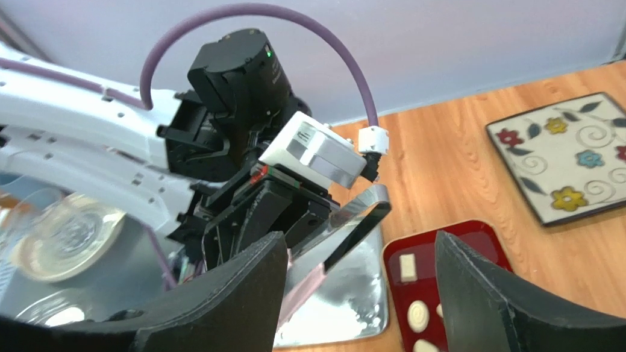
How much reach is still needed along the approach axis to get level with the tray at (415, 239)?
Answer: 9.0 inches
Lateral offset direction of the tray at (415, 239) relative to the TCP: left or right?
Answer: right
